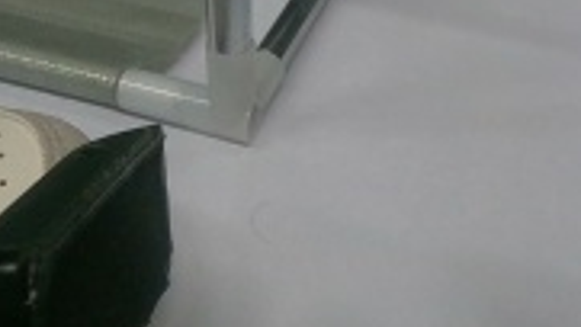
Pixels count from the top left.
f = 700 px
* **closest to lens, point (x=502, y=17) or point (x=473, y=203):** Point (x=473, y=203).
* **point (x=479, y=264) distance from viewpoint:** 15.4 centimetres.
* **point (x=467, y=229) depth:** 16.2 centimetres.
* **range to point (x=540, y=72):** 20.7 centimetres.
